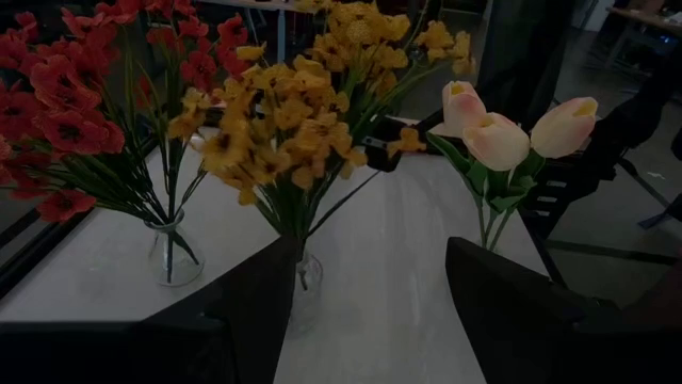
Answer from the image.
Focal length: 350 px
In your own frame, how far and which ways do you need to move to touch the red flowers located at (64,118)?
Left 18.6 cm, up 2.7 cm, forward 12.0 cm.
